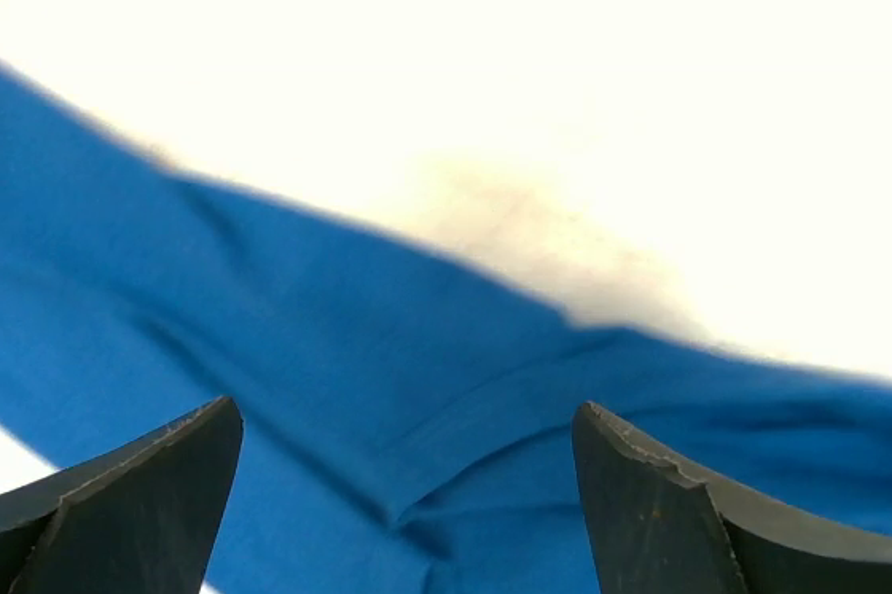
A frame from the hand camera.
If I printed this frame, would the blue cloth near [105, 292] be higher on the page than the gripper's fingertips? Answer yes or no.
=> yes
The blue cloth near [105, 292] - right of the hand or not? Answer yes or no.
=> no
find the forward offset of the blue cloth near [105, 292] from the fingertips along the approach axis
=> 4.9 in
